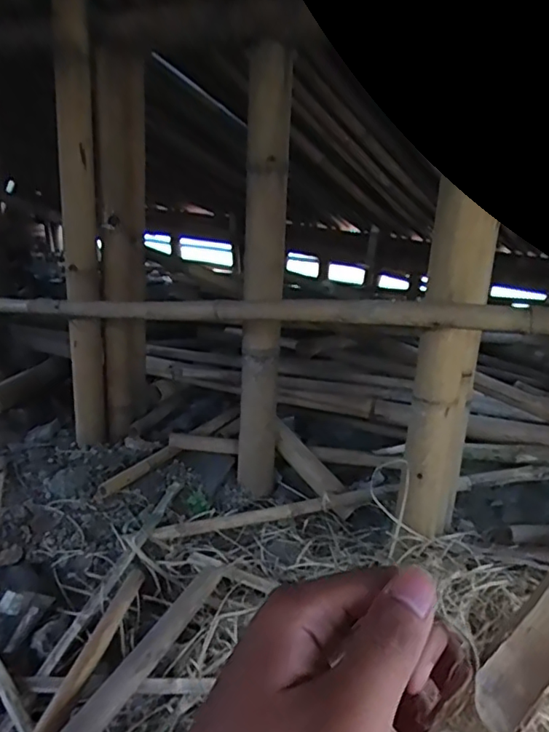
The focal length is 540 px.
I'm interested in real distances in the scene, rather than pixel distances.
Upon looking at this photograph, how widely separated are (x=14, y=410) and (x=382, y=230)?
6.542 feet

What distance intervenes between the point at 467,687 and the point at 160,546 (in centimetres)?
109.0

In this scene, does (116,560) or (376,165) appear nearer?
(116,560)

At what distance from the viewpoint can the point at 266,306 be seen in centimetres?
110.9

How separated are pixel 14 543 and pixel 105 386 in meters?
0.52

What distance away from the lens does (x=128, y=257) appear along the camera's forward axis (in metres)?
1.46

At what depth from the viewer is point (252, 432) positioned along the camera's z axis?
4.674ft

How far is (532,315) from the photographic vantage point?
85.3cm

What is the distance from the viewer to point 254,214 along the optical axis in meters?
1.18

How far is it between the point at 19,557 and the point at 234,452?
58.8 centimetres

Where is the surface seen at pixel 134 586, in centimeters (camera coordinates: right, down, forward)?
(-25.5, 40.1, 98.0)

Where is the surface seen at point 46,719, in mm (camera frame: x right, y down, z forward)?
(-309, 481, 733)

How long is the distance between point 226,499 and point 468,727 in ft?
4.13

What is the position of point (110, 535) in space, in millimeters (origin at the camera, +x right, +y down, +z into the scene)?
(-375, 387, 1232)

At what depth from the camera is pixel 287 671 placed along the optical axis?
182mm

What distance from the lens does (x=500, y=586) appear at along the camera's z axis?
35.39 inches

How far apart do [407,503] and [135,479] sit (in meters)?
0.71

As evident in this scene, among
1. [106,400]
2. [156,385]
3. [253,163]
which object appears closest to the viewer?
[253,163]

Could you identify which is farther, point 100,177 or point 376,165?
point 376,165

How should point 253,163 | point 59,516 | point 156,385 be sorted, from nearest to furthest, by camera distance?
point 253,163 < point 59,516 < point 156,385

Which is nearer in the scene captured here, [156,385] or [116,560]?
[116,560]

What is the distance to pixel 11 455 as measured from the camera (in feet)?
4.78

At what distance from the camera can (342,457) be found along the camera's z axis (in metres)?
1.57
